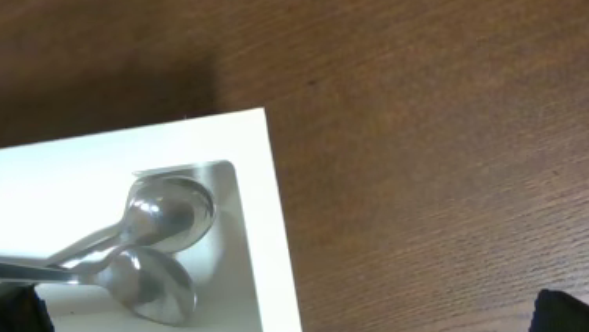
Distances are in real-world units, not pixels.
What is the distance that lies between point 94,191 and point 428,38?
0.205m

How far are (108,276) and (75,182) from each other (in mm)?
57

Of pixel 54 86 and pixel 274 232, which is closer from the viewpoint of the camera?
pixel 274 232

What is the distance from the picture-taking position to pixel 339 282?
28.7 cm

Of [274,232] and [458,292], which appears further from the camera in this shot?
[458,292]

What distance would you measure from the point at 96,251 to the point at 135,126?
0.249 feet

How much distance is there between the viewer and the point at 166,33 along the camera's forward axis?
0.281 meters

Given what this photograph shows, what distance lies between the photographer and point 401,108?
0.271 m

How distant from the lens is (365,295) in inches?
11.25

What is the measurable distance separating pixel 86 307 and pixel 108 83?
132 millimetres

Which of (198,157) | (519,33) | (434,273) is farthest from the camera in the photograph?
(434,273)

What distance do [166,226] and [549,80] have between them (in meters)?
0.214

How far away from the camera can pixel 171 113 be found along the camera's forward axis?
286mm

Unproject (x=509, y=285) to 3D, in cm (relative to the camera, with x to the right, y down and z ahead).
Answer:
(11.4, 6.3, 27.6)

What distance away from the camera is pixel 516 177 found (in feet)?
0.882

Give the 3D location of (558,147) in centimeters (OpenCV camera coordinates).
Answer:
(13.7, -1.0, 26.5)

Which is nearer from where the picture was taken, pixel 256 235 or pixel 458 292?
pixel 256 235

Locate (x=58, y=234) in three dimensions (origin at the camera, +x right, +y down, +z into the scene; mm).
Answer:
(-139, 40, 299)

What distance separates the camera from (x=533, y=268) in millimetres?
274

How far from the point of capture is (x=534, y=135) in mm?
265

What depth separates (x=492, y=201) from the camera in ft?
0.892

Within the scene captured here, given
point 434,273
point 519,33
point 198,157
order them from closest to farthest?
point 198,157
point 519,33
point 434,273

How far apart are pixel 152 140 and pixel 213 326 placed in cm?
10.3
